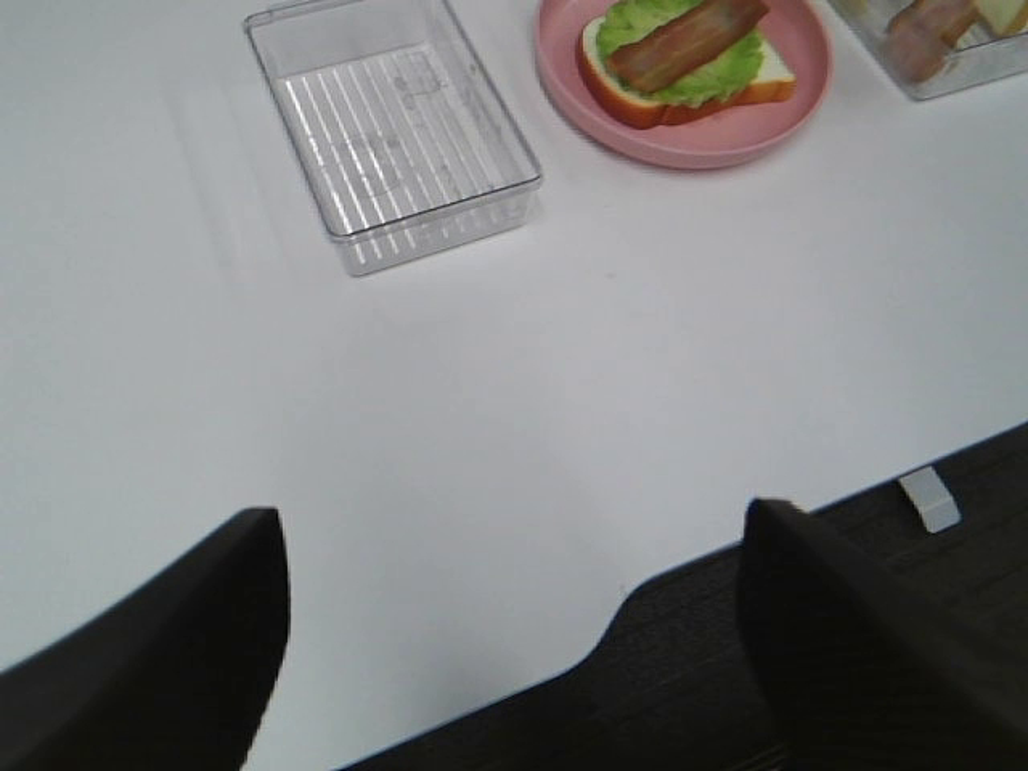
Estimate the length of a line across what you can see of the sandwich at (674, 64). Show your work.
Real size ≈ 14.4 cm
Opposite edges: (579, 64), (786, 64)
Size in pixels = 786 - 579 = 207 px
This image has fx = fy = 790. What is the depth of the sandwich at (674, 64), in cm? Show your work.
Depth = focal length × real size / size in pixels = 790 × 14.4 / 207 = 55.0 cm
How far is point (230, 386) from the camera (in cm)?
44.7
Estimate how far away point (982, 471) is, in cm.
122.3
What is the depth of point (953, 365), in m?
0.481
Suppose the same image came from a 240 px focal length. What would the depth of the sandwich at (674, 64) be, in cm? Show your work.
Depth = focal length × real size / size in pixels = 240 × 14.4 / 207 = 16.7 cm
